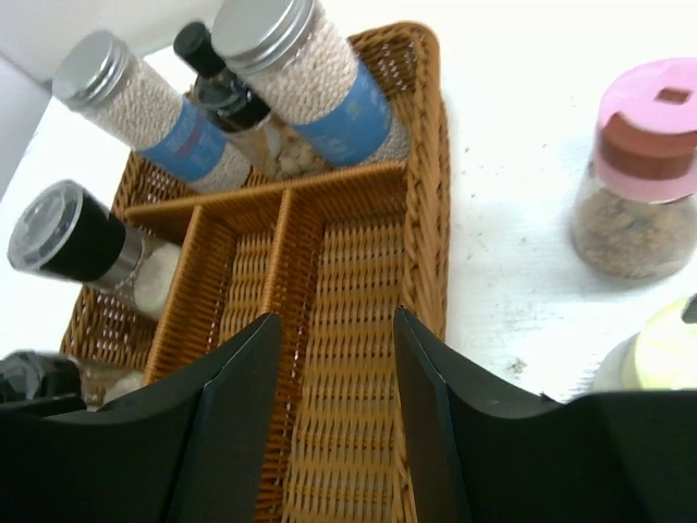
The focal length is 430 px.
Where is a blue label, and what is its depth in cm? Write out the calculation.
Location: (354, 130)
Edge pixels: (319, 152), (382, 92)
Span in pixels = sqrt((382 - 319)**2 + (152 - 92)**2) = 87 px
Physical span ~ 5.6 cm
Distance = focal length * physical span / span in pixels = 430 * 5.6 / 87 = 27.7 cm
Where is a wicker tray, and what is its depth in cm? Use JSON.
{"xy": [325, 251], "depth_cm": 32.5}
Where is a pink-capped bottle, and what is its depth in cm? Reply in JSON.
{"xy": [635, 213], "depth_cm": 18.7}
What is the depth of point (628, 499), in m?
0.03
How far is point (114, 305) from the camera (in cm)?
36.2
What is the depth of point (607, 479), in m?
0.03
